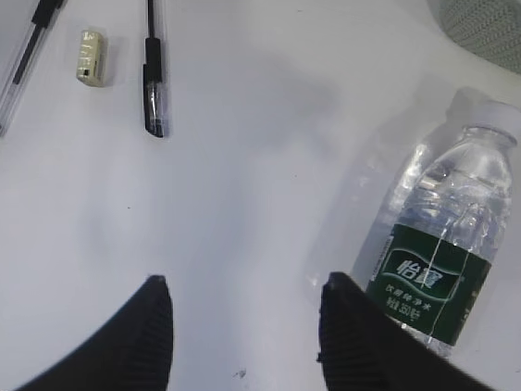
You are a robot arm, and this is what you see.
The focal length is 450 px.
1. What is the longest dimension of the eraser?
3.6 centimeters
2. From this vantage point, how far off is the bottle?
26.2 centimeters
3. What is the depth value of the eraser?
29.8 centimeters
